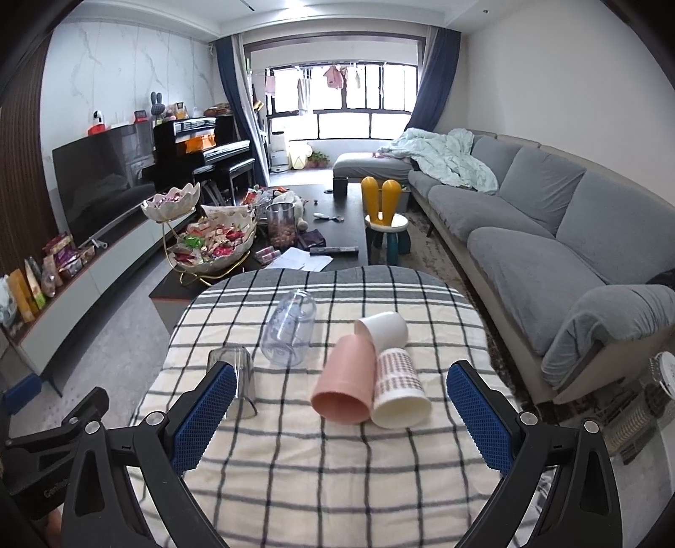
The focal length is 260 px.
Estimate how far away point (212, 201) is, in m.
2.145
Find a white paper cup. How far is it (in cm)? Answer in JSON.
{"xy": [387, 328], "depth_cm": 36.0}
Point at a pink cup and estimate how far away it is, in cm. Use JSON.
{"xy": [355, 387], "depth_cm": 27.6}
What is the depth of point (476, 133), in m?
2.132
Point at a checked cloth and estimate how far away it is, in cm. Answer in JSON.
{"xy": [284, 478], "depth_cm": 23.9}
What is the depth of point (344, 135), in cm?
410.5
